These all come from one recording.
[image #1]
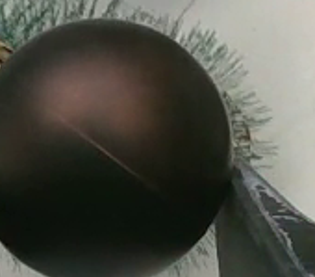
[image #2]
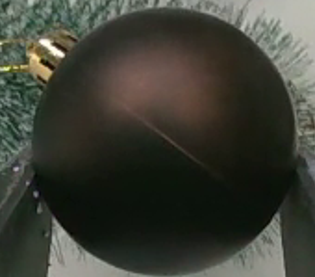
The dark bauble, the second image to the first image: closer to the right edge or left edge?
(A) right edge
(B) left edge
B
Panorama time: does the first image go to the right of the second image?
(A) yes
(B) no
A
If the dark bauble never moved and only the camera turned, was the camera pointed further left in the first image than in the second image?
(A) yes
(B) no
B
